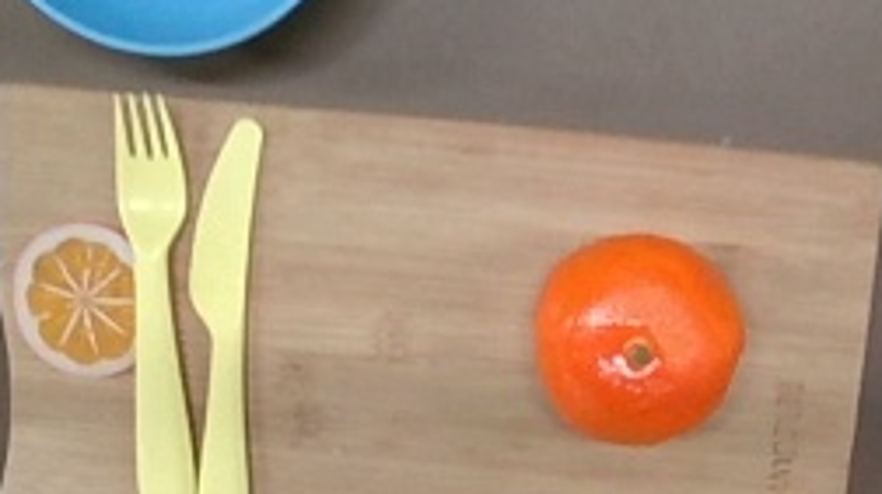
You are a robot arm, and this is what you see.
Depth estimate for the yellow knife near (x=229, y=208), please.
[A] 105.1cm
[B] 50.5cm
[B]
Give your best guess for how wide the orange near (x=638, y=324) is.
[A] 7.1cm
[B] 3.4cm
[A]
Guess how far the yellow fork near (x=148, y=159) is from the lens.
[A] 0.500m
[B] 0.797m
[A]
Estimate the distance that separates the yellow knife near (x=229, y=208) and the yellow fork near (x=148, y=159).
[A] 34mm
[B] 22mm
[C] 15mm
[A]
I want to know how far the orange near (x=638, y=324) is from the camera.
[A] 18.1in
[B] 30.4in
[A]
